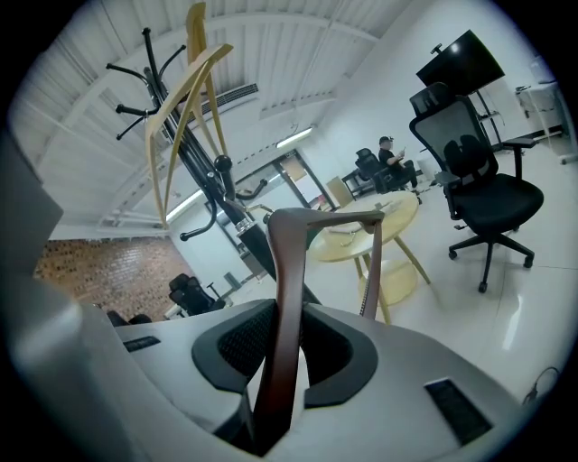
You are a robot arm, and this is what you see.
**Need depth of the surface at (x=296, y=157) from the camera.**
~7795 mm.

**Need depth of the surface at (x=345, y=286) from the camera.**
~2435 mm.

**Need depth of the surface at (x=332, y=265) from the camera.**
~3326 mm.

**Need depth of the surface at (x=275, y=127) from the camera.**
~5272 mm.

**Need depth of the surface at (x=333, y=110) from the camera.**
~5187 mm.

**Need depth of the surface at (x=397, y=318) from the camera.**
~1133 mm.

